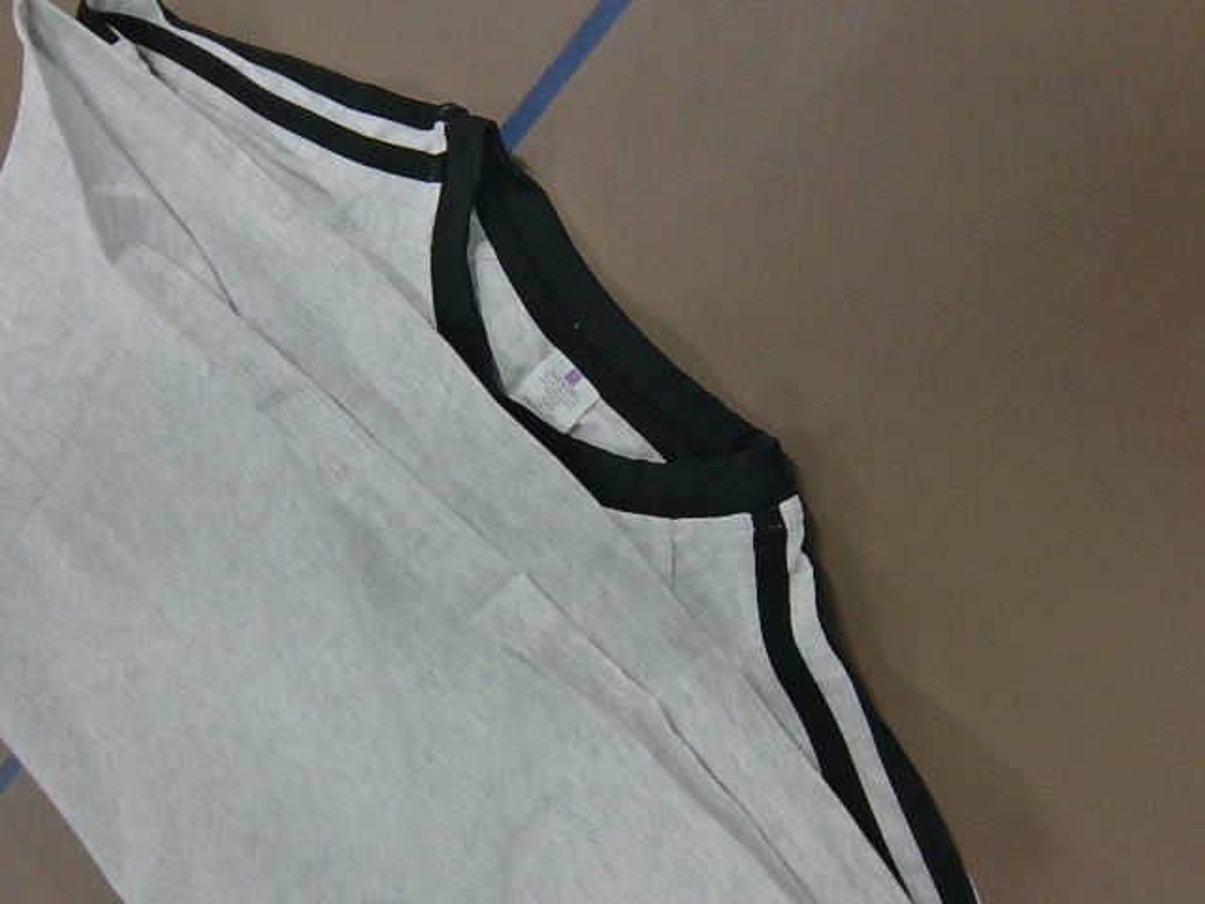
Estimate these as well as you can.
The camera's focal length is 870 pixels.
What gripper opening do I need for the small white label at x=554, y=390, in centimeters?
Probably around 3 centimeters.
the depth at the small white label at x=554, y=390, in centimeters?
About 33 centimeters from the camera.
